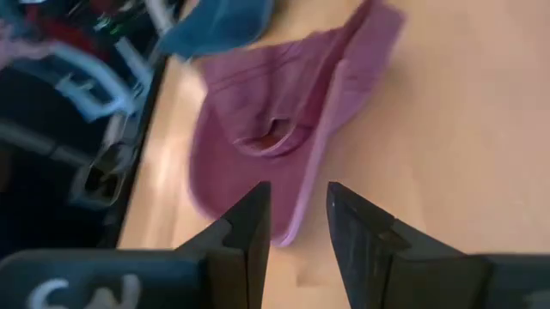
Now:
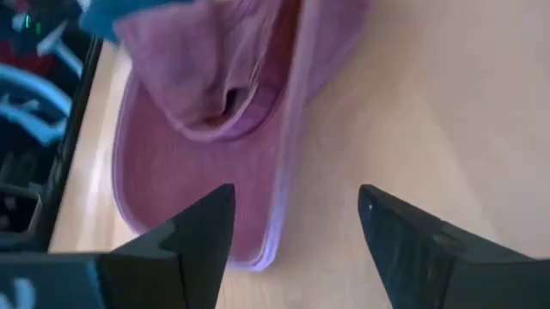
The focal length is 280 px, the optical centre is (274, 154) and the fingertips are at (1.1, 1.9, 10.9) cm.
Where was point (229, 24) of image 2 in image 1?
[277, 64]
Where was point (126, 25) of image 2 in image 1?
[206, 65]
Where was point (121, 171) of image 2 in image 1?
[193, 173]
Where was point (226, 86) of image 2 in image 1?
[272, 116]
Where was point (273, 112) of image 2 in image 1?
[304, 142]
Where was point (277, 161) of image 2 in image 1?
[303, 178]
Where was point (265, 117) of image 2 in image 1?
[298, 145]
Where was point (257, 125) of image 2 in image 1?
[292, 149]
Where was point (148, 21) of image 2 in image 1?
[221, 65]
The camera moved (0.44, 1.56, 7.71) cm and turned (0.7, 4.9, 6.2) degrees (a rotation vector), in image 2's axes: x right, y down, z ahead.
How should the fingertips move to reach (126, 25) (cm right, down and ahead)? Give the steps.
In image 1: (206, 65)
Lens distortion: small
Without the rotation = (206, 65) rotated by (-0.7, -4.9, -6.2) degrees = (171, 76)
Shift in y = 76 - 25 = 51 px
Pixels from centre = 76 - 154 = -78 px
Depth = (focal length × move down - pixels from centre × move ahead) / shift = (280 × 1.56 - (-78) × 7.71) / 51 = (436.8 - (-601.38)) / 51 = 1038.18 / 51 = 20.4 cm
Right of the camera ≈ -10.9 cm
Down from the camera ≈ -9.6 cm
From the fingertips = (right, down, depth) - fingertips = (-10.9, -9.6, 20.4) - (1.1, 1.9, 10.9) = (-12.0, -11.5, 9.5) cm
Between the fingers? no
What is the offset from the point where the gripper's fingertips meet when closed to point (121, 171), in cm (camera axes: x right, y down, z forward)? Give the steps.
In image 1: (193, 173)
Lens distortion: small
Without the rotation = (193, 173) rotated by (-0.7, -4.9, -6.2) degrees = (169, 187)
Shift in x = 169 - 121 = 48 px
Pixels from centre = 169 - 274 = -105 px
Depth = (focal length × move right - pixels from centre × move ahead) / shift = (280 × 0.44 - (-105) × 7.71) / 48 = (123.2 - (-809.55)) / 48 = 932.75 / 48 = 19.4 cm
Right of the camera = (x - centre x) × depth / focal length = (121 - 274) × 19.4 / 280 = -10.6 cm
Down from the camera = (y - centre y) × depth / focal length = (171 - 154) × 19.4 / 280 = 1.2 cm
From the fingertips = (right, down, depth) - fingertips = (-10.6, 1.2, 19.4) - (1.1, 1.9, 10.9) = (-11.7, -0.7, 8.5) cm
Between the fingers? no
